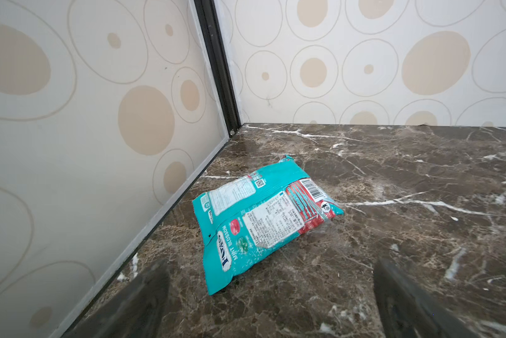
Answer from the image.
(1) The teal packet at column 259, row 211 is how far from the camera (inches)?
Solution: 9.9 in
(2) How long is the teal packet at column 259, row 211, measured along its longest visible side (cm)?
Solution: 15.1 cm
